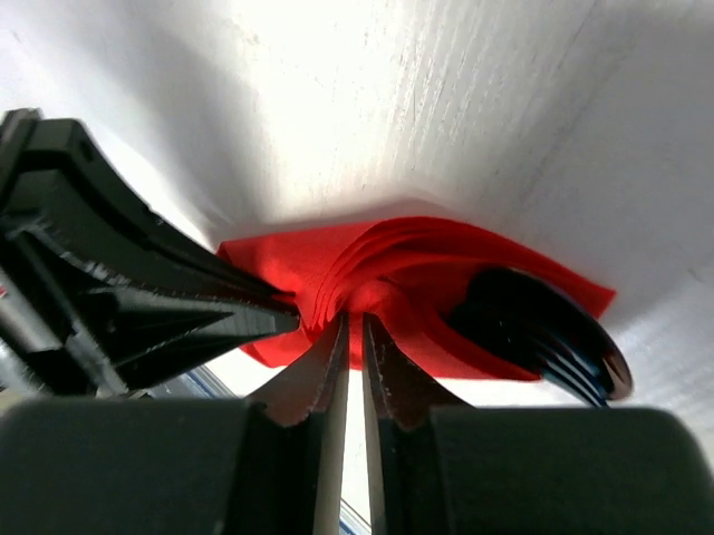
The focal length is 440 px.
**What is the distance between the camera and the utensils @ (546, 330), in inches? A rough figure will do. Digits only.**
4

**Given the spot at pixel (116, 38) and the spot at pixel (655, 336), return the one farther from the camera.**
spot at pixel (116, 38)

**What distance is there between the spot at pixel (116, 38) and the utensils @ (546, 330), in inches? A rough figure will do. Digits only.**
8

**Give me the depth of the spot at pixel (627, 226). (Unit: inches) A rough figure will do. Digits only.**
4

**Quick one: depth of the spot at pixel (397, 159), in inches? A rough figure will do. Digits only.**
5

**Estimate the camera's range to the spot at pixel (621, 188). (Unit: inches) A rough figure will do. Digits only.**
3

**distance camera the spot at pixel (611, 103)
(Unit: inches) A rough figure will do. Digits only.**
3

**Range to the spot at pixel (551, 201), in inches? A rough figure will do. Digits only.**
4

